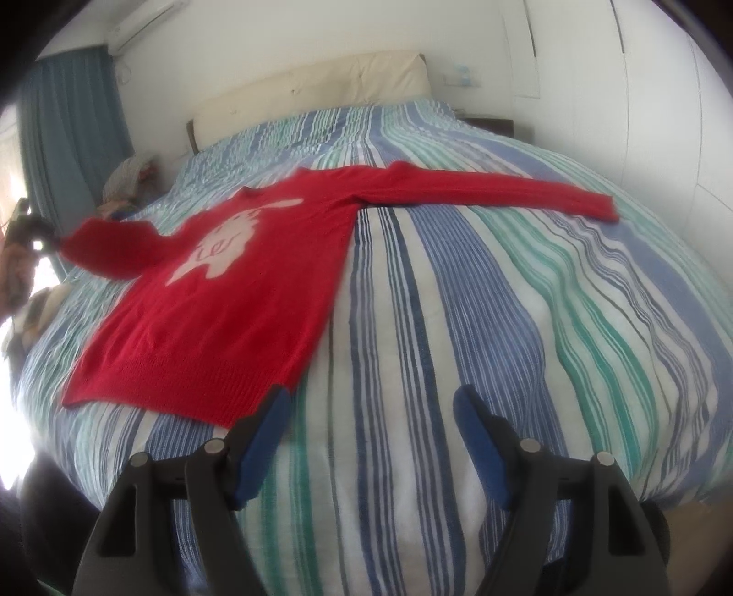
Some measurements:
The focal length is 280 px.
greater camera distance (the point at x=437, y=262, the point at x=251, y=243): the point at x=251, y=243
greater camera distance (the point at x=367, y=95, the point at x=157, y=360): the point at x=367, y=95
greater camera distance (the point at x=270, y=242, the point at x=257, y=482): the point at x=270, y=242
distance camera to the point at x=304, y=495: 117 mm
